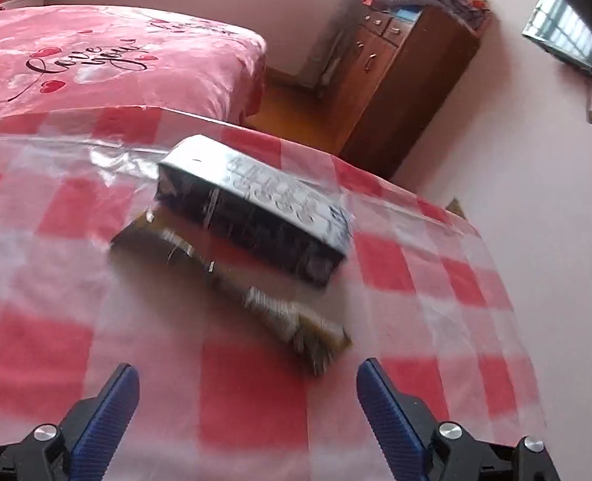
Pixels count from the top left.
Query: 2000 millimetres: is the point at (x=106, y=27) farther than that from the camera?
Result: no
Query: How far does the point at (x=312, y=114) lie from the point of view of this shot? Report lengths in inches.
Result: 77.7
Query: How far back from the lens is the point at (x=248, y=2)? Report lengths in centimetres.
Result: 181.9
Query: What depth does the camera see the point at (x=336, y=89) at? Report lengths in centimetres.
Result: 185.6
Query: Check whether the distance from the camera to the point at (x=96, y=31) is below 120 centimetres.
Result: yes
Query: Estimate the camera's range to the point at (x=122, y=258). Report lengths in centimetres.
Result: 16.6
